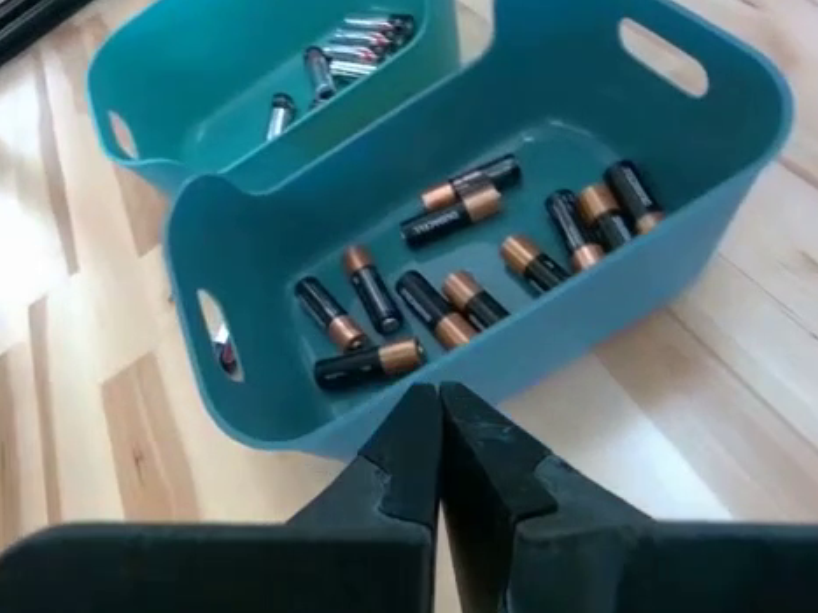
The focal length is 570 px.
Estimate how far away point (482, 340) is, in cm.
16.0
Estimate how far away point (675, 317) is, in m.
0.22
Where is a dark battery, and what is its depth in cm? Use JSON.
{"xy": [373, 293], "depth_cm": 26.4}
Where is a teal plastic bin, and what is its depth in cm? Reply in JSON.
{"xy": [556, 100], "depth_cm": 27.4}
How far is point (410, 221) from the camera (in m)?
0.28
